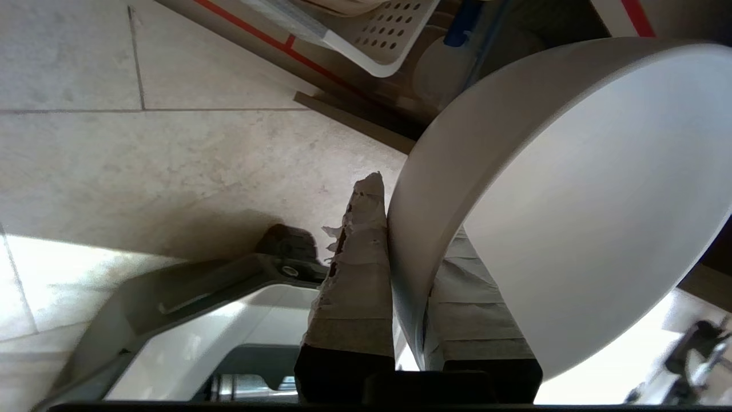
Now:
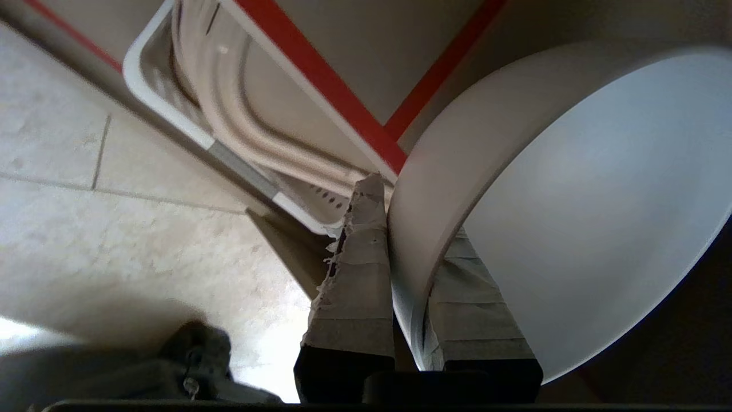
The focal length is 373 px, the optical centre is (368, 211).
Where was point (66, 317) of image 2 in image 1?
[162, 240]
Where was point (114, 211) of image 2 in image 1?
[170, 129]
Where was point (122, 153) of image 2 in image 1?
[158, 65]
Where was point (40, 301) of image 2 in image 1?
[136, 229]
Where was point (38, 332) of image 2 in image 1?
[144, 257]
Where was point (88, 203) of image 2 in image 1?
[144, 126]
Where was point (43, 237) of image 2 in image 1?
[116, 167]
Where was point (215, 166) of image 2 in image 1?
[251, 48]
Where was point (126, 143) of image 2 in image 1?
[158, 54]
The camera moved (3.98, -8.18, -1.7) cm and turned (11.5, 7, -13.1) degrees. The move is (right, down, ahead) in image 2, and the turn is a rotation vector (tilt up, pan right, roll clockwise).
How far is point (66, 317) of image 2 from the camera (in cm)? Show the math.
In image 1: (162, 240)
Lens distortion: small
Corrected for the turn = (162, 240) rotated by (-11.5, -7, 13.1) degrees = (82, 263)
Parallax in y = 263 - 317 = -54 px
Pixels from centre = 263 - 211 = 52 px
Depth = (focal length × move down - pixels from centre × move ahead) / parallax = (373 × (-8.18) - 52 × (-1.7)) / (-54) = (-3051.14 - (-88.4)) / (-54) = -2962.74 / (-54) = 54.9 cm
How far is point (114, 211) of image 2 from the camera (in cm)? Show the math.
In image 1: (170, 129)
Lens distortion: small
Corrected for the turn = (170, 129) rotated by (-11.5, -7, 13.1) degrees = (133, 152)
Parallax in y = 152 - 211 = -59 px
Pixels from centre = 152 - 211 = -59 px
Depth = (focal length × move down - pixels from centre × move ahead) / parallax = (373 × (-8.18) - (-59) × (-1.7)) / (-59) = (-3051.14 - 100.3) / (-59) = -3151.44 / (-59) = 53.4 cm
